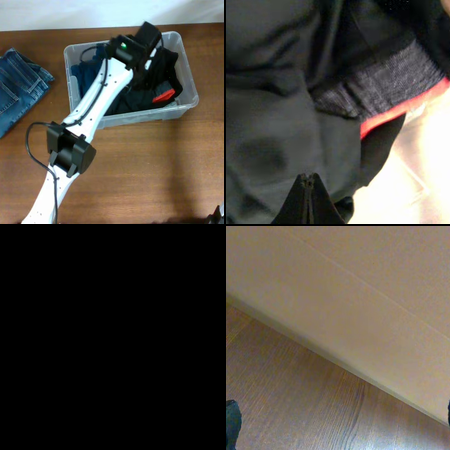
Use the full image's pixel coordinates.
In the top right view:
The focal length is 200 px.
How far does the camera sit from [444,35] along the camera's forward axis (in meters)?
0.136

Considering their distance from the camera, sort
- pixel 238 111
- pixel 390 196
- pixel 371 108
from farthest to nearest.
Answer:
pixel 390 196, pixel 371 108, pixel 238 111

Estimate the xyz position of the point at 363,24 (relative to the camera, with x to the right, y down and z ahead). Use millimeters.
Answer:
(16, -58, 137)

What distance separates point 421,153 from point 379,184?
0.068 m

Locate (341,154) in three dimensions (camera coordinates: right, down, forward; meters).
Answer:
(0.003, 0.033, 0.160)

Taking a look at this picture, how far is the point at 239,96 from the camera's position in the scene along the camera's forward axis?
12.4 centimetres

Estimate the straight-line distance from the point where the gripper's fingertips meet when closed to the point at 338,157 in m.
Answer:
0.066

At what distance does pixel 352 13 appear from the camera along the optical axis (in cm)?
13.6

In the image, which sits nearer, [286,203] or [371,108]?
[286,203]

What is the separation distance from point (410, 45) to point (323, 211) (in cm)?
11.6

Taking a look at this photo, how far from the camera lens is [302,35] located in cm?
14.1

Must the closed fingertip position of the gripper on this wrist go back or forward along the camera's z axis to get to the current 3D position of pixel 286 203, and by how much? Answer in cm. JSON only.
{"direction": "back", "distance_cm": 3.0}

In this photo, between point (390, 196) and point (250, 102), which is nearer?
point (250, 102)

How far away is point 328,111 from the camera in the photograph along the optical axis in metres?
0.154

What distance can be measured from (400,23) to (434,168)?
21.9 centimetres

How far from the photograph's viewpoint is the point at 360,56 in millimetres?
142

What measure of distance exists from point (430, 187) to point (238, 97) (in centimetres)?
27.6

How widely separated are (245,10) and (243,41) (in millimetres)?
20

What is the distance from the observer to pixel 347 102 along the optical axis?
0.155m

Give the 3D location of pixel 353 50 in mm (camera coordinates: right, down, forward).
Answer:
(10, -42, 142)

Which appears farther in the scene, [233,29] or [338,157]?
[338,157]

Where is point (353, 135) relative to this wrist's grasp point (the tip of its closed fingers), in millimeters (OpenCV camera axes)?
(26, -15, 69)

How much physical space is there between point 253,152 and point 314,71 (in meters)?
0.072

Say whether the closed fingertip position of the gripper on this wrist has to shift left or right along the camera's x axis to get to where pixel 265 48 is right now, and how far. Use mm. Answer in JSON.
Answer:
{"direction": "left", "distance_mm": 36}

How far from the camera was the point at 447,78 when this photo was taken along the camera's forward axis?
146 mm

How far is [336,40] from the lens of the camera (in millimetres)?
144

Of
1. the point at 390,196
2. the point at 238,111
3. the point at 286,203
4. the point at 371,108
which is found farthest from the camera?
the point at 390,196
